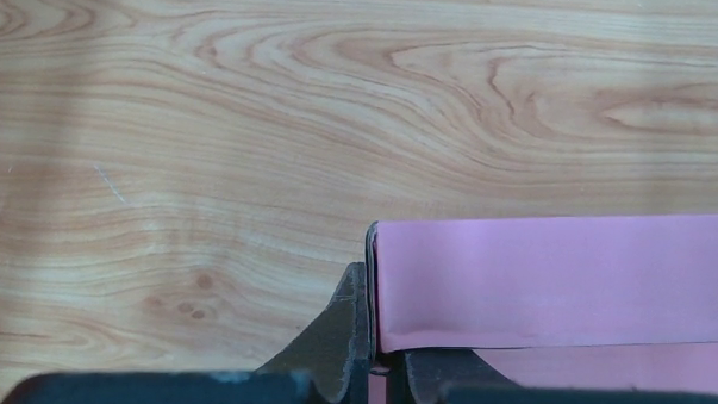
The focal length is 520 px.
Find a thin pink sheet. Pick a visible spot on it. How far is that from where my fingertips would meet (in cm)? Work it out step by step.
Where the fingertips would meet: at (379, 276), depth ≈ 14.9 cm
Thin pink sheet: at (562, 281), depth ≈ 8.9 cm
Forward = object depth − fingertip depth = 8.9 − 14.9 = -6.0 cm
Right of the fingertips ≈ 3.2 cm
Down from the fingertips ≈ -0.6 cm
Total distance = √(forward² + right² + down²) = √((-6.0)² + 3.2² + (-0.6)²) = 6.8 cm
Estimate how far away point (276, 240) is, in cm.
18.4
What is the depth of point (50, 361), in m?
0.177
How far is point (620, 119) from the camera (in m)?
0.189
